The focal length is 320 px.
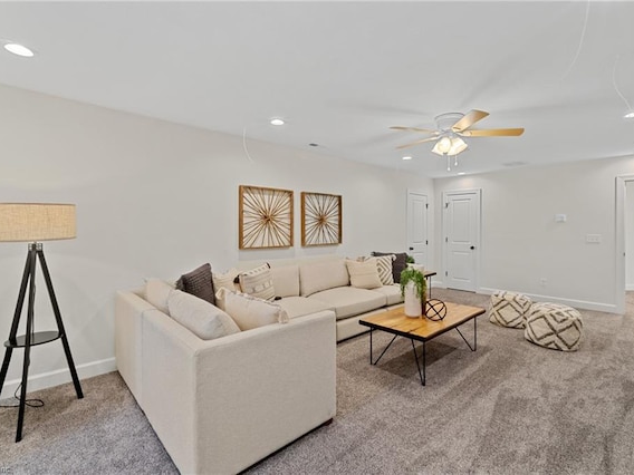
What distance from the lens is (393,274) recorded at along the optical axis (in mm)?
4955

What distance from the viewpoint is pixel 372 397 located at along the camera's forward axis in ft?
8.05

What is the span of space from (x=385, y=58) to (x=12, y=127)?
2.87 m

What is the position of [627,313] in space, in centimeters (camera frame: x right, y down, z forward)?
(467, 115, 458)

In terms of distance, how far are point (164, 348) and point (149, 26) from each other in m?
1.77

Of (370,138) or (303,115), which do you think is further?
(370,138)

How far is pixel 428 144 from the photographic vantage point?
13.4ft

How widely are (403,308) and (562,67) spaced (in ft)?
7.86

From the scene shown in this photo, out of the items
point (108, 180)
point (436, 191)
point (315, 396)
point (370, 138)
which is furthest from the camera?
point (436, 191)

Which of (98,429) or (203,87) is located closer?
(98,429)

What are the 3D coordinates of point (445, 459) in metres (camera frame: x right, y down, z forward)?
(0.74, 1.27, 1.78)

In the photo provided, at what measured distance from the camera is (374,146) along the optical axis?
14.0 ft

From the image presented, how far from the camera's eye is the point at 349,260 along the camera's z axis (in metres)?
4.72

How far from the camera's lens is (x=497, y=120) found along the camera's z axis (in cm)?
309

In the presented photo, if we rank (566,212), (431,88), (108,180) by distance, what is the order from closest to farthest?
(431,88)
(108,180)
(566,212)

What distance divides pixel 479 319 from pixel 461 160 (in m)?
2.47

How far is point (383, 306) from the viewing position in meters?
4.15

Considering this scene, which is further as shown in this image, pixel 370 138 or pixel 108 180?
pixel 370 138

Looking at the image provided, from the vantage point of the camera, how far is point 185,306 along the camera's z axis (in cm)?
197

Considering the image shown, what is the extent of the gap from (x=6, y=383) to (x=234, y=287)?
6.06ft

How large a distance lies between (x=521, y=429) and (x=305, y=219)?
3330mm

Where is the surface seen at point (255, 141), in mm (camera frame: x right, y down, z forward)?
(-769, -1212, 4021)

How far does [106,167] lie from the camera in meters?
2.98
